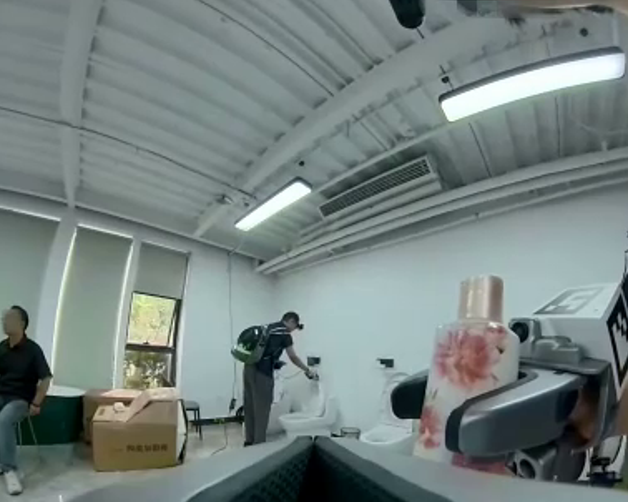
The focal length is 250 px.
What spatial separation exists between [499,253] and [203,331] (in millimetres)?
4073

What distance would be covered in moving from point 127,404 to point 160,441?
0.689m

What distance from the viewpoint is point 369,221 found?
2889mm

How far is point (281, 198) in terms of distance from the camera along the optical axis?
2.594 m

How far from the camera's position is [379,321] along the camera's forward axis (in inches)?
115.70

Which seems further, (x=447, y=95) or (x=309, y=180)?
(x=309, y=180)

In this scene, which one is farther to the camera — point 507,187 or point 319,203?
point 319,203

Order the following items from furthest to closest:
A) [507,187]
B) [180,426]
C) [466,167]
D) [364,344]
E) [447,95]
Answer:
[364,344] → [466,167] → [507,187] → [180,426] → [447,95]

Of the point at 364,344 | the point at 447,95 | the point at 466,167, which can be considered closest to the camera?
the point at 447,95

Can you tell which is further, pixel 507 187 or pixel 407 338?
pixel 407 338

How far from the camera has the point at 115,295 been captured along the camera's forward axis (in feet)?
9.502

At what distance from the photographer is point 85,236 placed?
283.7 cm

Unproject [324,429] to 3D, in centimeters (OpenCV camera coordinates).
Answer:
(14.6, 216.3, 255.1)

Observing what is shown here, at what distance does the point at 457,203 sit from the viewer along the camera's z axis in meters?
2.367

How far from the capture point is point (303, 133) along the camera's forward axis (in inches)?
80.19

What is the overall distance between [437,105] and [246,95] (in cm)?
148.0

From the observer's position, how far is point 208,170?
265.9 centimetres

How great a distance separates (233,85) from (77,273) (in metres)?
3.062

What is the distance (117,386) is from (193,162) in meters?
3.018

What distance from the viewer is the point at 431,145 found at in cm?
225.1

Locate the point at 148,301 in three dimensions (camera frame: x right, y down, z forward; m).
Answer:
(-2.462, 0.659, 3.264)

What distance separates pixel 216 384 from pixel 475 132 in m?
4.570

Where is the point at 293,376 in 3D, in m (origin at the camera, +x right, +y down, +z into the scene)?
(-0.319, 1.911, 3.495)
